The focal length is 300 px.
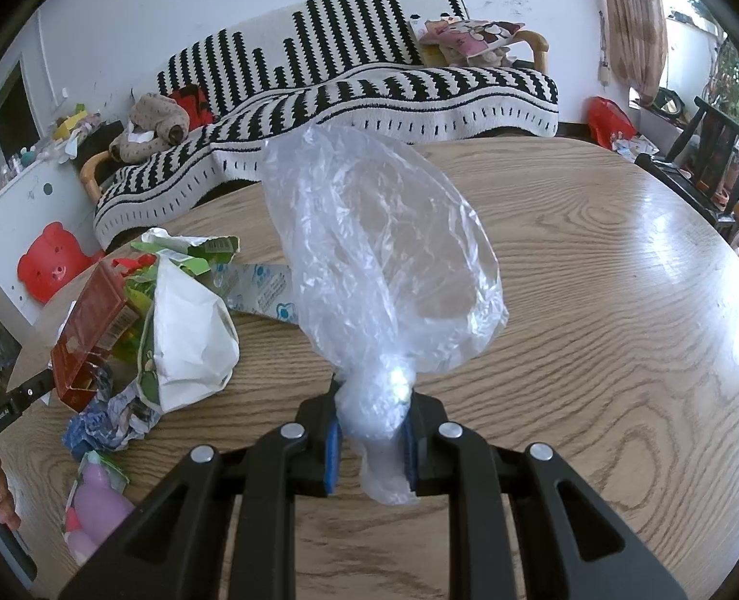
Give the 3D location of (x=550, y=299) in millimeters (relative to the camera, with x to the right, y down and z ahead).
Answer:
(107, -1, 152)

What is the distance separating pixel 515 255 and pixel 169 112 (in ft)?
4.032

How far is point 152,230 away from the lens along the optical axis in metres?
0.233

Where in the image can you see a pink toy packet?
(96, 507)

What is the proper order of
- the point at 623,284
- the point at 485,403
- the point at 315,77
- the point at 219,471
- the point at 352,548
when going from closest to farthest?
the point at 219,471
the point at 352,548
the point at 485,403
the point at 623,284
the point at 315,77

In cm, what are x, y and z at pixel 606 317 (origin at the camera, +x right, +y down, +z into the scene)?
(14.0, 1.0, 13.5)

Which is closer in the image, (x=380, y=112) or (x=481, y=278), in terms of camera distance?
(x=481, y=278)

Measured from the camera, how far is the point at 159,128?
763 mm

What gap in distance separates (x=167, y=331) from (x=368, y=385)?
8.9cm

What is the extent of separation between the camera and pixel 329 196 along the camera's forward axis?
0.325ft

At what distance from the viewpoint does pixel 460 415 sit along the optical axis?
122 millimetres

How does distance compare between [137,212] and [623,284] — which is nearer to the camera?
[623,284]

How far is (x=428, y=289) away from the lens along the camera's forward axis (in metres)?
0.102

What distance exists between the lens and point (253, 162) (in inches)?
27.12

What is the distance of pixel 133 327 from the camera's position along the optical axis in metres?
0.150

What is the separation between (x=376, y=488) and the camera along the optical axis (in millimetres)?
95

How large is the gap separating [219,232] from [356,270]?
0.245 meters

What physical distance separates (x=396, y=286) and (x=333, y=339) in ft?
0.093

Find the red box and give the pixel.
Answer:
(92, 334)

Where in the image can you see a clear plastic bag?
(380, 247)

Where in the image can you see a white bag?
[186, 338]
